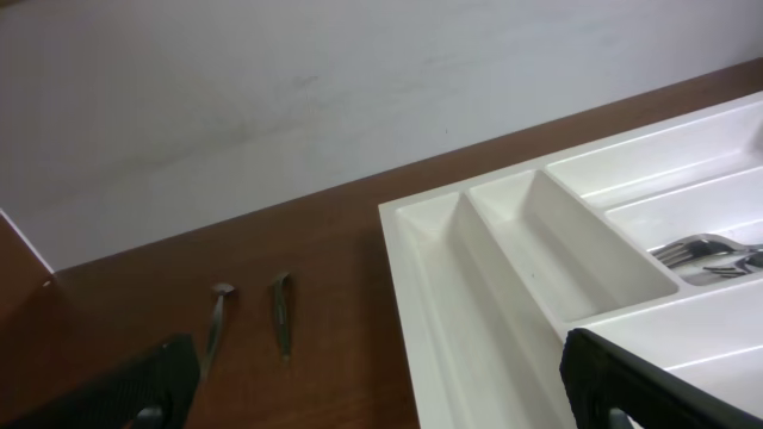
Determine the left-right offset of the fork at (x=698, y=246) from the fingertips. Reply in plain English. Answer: Probably 0.258 m to the right.
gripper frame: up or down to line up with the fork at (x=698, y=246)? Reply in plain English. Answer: Shift down.
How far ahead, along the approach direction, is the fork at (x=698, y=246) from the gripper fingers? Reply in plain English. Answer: The fork at (x=698, y=246): 0.201 m.
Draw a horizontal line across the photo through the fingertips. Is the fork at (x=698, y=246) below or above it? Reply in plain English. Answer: The fork at (x=698, y=246) appears above the fingertips in the photo.
